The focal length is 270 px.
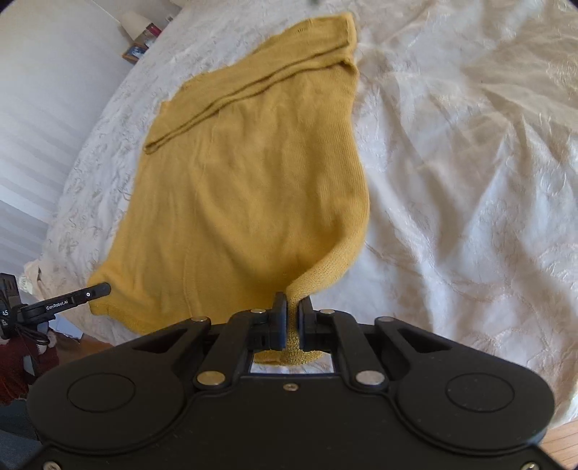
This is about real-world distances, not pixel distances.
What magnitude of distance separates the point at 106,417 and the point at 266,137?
0.27 metres

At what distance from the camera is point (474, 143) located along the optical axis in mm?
155

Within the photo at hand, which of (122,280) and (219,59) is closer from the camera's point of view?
(122,280)

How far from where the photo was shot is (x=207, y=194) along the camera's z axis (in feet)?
0.93

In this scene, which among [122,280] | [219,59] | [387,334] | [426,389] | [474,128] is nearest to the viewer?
[426,389]

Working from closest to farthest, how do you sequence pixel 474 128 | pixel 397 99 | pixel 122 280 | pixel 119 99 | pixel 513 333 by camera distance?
pixel 513 333 → pixel 474 128 → pixel 397 99 → pixel 122 280 → pixel 119 99

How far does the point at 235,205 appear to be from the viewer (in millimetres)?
255

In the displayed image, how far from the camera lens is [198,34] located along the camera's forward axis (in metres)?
0.65

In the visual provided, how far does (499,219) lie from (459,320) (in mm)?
71

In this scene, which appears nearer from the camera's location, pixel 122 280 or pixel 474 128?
pixel 474 128

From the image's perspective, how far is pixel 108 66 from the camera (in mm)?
1252

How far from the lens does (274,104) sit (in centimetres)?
28.3

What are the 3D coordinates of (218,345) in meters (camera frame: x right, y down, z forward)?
(-0.022, 0.031, 0.071)

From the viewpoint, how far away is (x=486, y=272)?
0.453ft

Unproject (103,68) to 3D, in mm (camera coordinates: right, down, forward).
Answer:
(-1335, -1182, 1222)

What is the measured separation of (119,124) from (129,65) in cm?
135.5

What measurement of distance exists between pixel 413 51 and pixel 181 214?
327mm

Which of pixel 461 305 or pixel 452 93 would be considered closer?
pixel 461 305

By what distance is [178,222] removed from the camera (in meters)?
0.30

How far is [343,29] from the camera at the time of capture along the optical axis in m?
0.28

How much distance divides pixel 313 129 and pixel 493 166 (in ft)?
0.52

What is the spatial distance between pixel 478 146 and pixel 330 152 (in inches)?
4.75

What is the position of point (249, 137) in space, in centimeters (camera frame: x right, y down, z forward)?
(-5.0, -11.2, 28.1)
